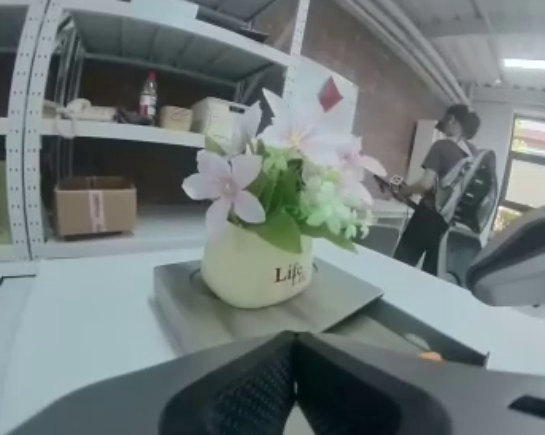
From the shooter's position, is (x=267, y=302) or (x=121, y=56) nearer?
(x=267, y=302)

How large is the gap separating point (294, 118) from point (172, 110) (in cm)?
83.8

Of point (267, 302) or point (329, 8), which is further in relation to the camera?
point (329, 8)

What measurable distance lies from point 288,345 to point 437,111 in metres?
4.453

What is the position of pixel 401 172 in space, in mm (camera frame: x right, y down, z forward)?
(1730, -617, 2950)

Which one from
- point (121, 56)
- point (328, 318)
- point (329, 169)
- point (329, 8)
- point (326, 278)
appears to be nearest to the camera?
point (329, 169)

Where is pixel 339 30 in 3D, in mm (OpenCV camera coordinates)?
(589, -1709, 1810)

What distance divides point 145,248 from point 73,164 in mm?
788

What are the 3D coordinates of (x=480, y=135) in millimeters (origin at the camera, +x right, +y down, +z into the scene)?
(3435, -1378, 3070)

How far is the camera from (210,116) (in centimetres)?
88.1

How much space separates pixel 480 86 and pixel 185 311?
5.042 metres

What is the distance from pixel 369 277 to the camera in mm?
451

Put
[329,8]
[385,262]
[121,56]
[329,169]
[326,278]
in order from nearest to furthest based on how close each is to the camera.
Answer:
[329,169], [326,278], [385,262], [121,56], [329,8]

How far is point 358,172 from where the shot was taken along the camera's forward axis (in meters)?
0.209

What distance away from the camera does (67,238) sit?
0.699 metres

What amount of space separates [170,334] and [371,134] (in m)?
2.668

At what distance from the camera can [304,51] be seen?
169.0 centimetres

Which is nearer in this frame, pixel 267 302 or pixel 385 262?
pixel 267 302

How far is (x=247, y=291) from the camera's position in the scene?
0.218m

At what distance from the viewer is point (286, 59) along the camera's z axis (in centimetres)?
94.2

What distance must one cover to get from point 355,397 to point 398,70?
332.2 centimetres

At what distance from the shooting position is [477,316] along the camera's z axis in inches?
12.81

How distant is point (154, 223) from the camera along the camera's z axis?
1057mm
